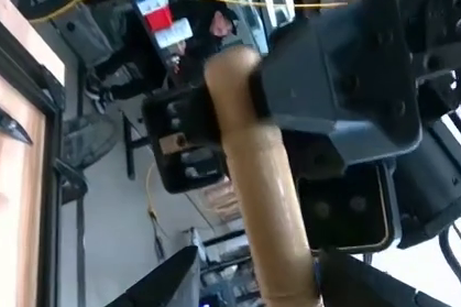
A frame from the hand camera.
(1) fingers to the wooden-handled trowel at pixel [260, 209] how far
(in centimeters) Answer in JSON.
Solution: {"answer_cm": 2.2}
